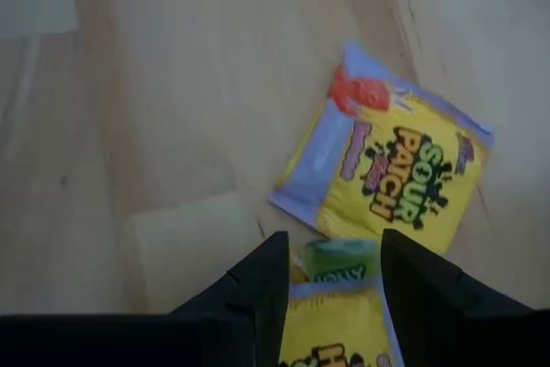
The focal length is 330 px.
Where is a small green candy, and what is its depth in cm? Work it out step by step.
Location: (335, 262)
Edge pixels: (339, 240), (340, 280)
Span in pixels = sqrt((340 - 339)^2 + (280 - 240)^2) = 40 px
Actual span ≈ 1.5 cm
Distance from the camera = focal length * actual span / span in pixels = 330 * 1.5 / 40 = 12.4 cm
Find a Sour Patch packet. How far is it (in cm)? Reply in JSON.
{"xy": [385, 189], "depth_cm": 13.4}
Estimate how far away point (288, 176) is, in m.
0.133
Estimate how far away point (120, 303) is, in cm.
11.6
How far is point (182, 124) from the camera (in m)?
0.131
